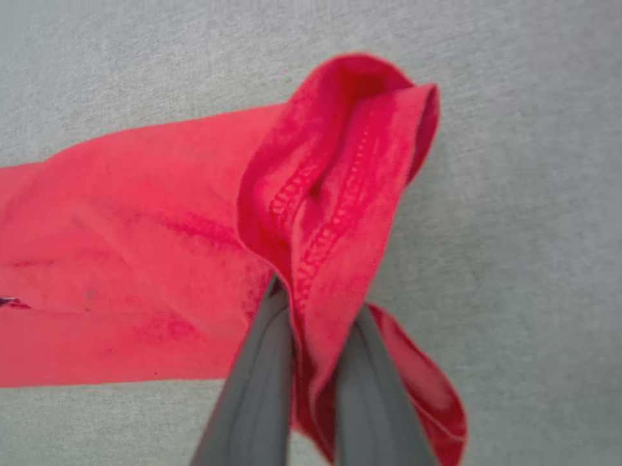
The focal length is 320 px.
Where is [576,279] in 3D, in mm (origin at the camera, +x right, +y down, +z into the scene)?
(110, 19, 129)

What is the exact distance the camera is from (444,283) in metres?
0.142

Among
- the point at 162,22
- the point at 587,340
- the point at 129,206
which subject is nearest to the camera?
the point at 587,340

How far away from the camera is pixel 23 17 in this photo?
0.265 m

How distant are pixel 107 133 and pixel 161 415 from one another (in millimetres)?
175

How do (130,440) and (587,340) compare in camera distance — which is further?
(130,440)

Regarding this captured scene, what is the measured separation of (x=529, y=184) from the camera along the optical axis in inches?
5.39

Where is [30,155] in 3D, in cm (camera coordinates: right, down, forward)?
(-20.1, -5.5, 21.7)

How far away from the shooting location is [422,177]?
0.488 ft

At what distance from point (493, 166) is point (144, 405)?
0.732ft

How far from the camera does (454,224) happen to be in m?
0.143

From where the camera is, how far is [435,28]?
6.18 inches

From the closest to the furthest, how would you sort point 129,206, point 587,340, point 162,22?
point 587,340
point 129,206
point 162,22

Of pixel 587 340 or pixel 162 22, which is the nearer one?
pixel 587 340

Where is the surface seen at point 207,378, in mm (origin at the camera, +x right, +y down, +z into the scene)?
(-55, 78, 168)

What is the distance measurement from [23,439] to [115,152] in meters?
0.210

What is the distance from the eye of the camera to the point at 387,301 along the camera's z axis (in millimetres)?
148

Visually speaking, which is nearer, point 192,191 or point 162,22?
point 192,191

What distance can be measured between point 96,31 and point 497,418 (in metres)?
0.341

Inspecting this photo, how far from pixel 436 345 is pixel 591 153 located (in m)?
0.106

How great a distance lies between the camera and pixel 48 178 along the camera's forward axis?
7.45 inches

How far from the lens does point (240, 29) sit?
0.185 m

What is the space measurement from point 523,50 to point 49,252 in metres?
0.281
